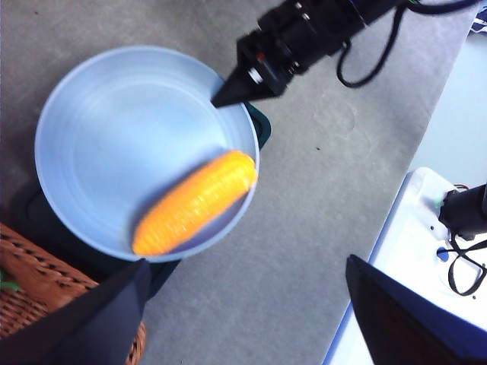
**Down or up in the picture: which way must the wicker basket at (48, 281) go to end up at the corn? Answer in JSON.**
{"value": "up"}

**left or right: which way does the wicker basket at (48, 281) go to reach the corn? Answer in JSON.**
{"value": "right"}

